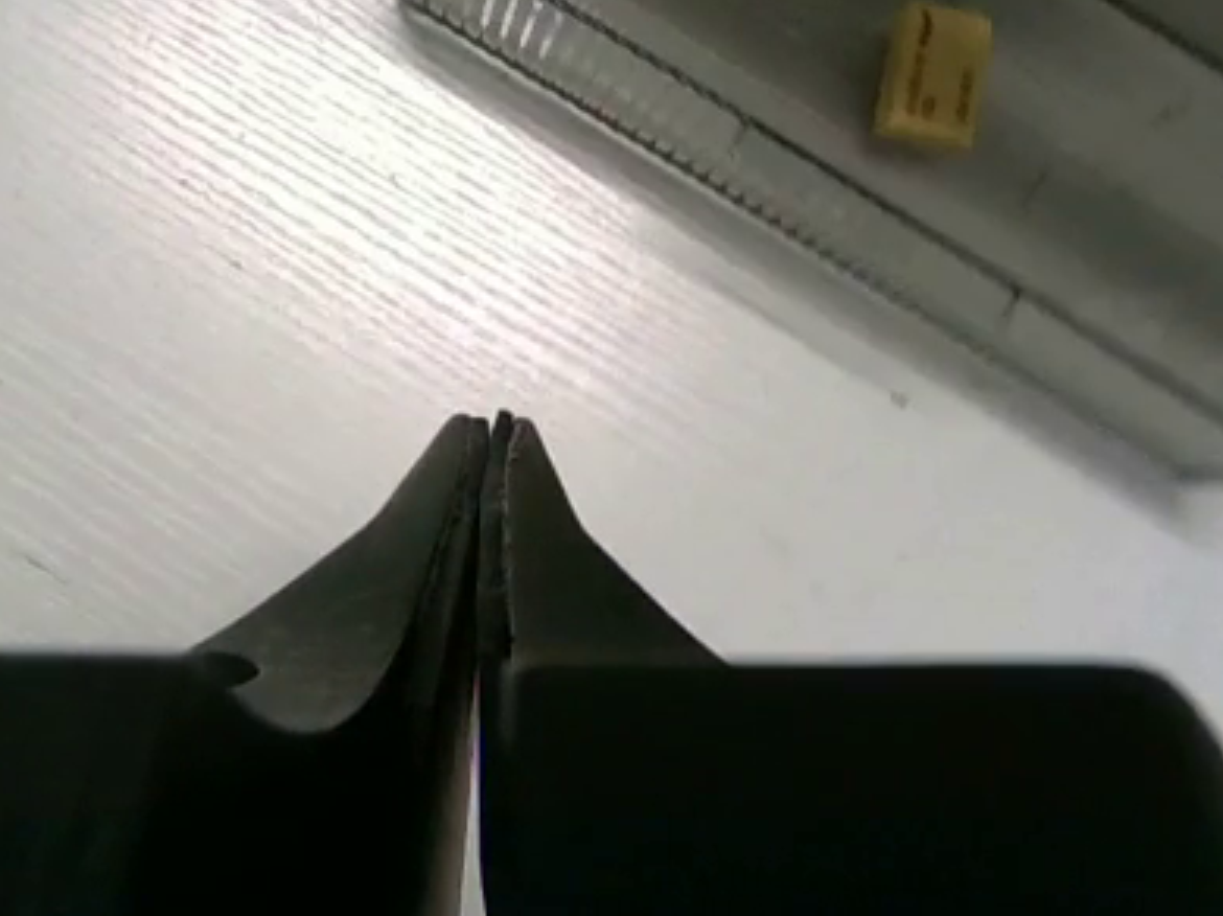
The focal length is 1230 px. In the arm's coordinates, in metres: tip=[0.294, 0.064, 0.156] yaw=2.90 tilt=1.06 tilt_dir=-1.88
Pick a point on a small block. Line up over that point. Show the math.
Small block: at (936, 64)
Where the gripper would land: (440, 478)
Gap right in the image: about 0.119 m
Gap up in the image: about 0.102 m
Image right, in the arm's axes = (cos(yaw), sin(yaw)) = (cos(2.90), sin(2.90)) = (-0.971, 0.239)
Image up, in the arm's axes = (-sin(yaw), cos(yaw)) = (-0.239, -0.971)
Move = gap right * image right + gap up * image up = 0.119 * (-0.971, 0.239) + 0.102 * (-0.239, -0.971) = (-0.140, -0.071) m
Target = tip + move = (0.294, 0.064) + (-0.140, -0.071) = (0.154, -0.007) m
Distance to move = sqrt((-0.140)^2 + (-0.071)^2) = 0.157 m
Already lined up (within 0.02 m)? 0.157 >= 0.02, so no
